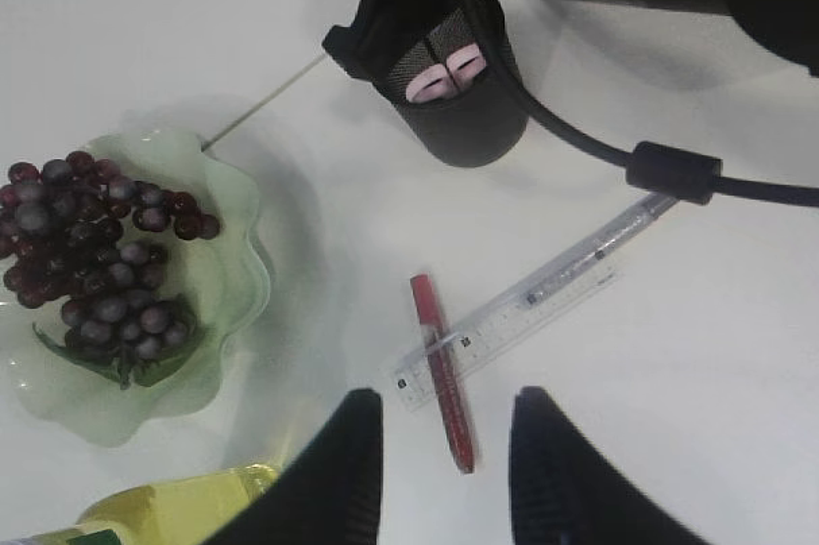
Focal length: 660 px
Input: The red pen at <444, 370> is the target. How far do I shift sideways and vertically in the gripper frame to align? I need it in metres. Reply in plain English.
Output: The alignment correction needed for the red pen at <444, 370> in the gripper frame is 0.004 meters to the right and 0.147 meters down.
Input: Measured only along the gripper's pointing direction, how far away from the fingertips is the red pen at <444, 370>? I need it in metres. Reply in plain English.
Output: Projected onto the approach axis, the distance from the fingertips to the red pen at <444, 370> comes to 0.272 meters.
